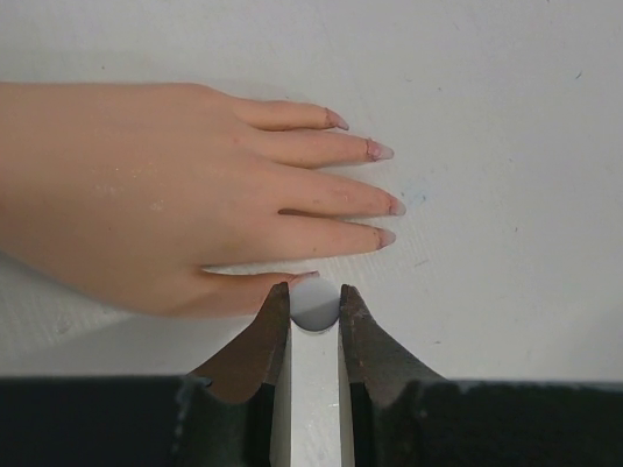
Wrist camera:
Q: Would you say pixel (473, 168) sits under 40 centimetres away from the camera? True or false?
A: True.
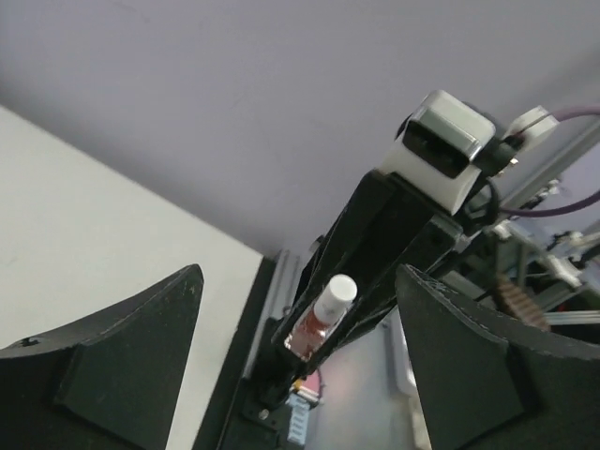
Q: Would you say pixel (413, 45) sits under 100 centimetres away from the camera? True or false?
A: True.
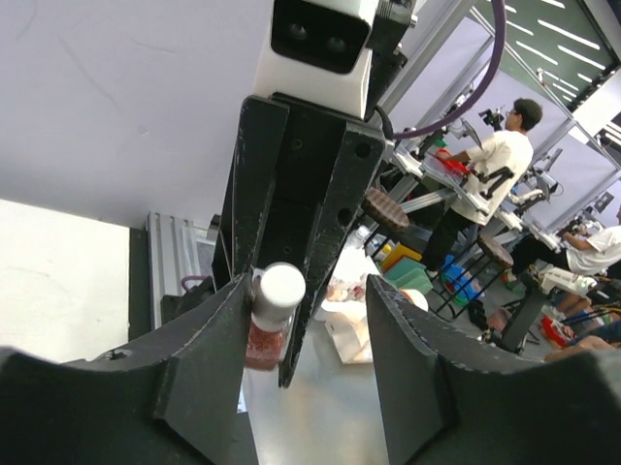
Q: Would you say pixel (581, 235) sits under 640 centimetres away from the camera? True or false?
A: True.
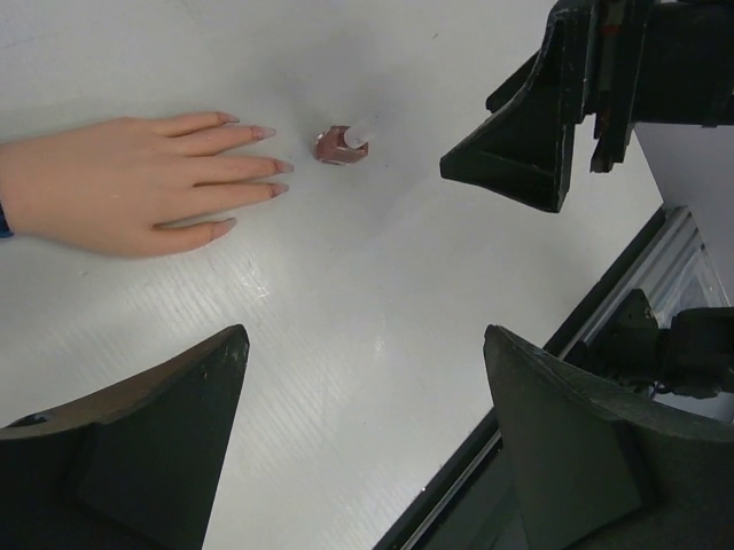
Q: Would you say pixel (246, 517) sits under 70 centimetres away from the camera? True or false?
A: True.
